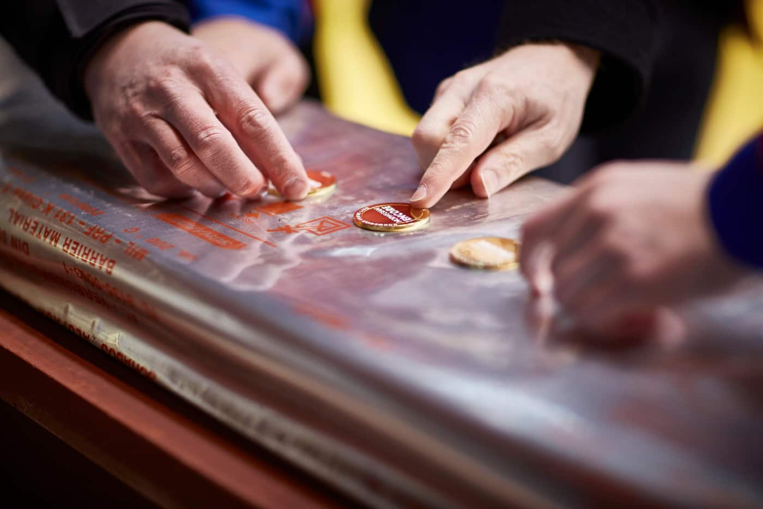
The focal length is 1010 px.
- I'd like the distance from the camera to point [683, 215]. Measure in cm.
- ~41.5 cm
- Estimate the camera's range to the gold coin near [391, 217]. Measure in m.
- ~0.556 m
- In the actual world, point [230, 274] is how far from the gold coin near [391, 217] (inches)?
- ~4.2 in
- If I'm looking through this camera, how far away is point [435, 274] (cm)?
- ~49.5 cm
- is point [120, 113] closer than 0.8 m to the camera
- yes
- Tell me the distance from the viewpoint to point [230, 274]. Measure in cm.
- ~49.1 cm
